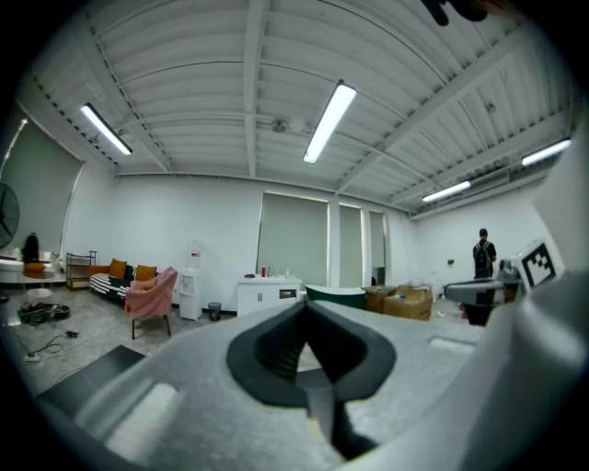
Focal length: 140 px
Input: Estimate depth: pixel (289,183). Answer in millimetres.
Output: 2668 millimetres or so.
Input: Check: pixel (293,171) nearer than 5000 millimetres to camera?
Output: yes
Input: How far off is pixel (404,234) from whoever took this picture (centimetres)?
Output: Approximately 361.2 centimetres.
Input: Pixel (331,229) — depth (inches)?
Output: The depth is 117.2 inches.
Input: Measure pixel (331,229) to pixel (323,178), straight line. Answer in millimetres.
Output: About 1118 millimetres apart.
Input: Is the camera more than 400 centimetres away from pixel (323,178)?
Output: no
